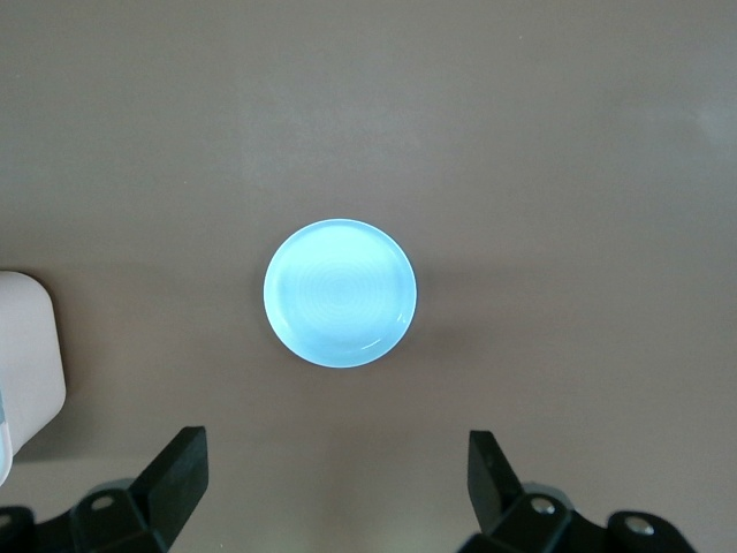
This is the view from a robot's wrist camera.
**Question:** What's the z-distance of the empty blue plate seen at (341, 295) from the camera (mm)? Leave out the unit.
**Answer:** 554

**Question:** Checking: how far is the box seen at (24, 351) from my camera right now (mm)? Leave out the unit.
**Answer:** 472

**Question:** The empty blue plate seen at (341, 295) width (mm)? Leave out the unit.
**Answer:** 185

